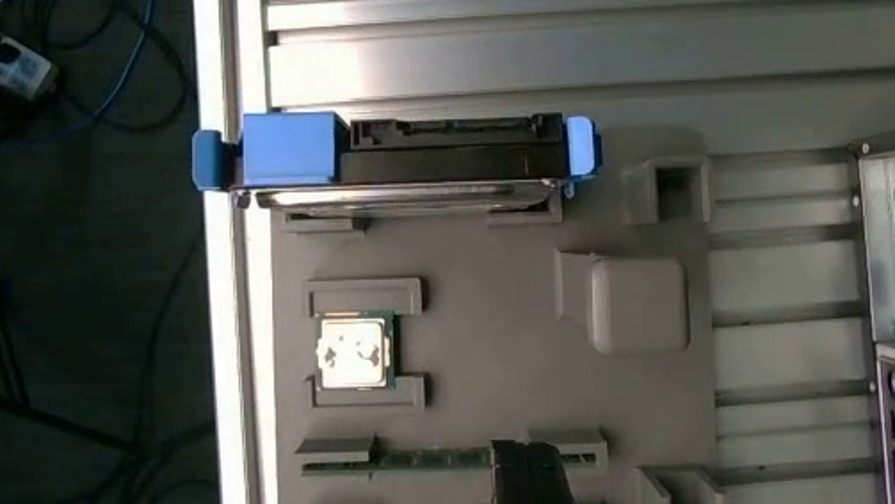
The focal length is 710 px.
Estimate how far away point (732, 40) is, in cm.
36.2
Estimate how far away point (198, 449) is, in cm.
115.4
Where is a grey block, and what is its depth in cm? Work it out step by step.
Location: (397, 296)
Edges: (306, 296), (422, 296)
Size in pixels = 422 - 306 = 116 px
Physical size: about 5.6 cm
Depth = focal length * physical size / size in pixels = 710 * 5.6 / 116 = 34.3 cm
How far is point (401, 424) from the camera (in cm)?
34.8
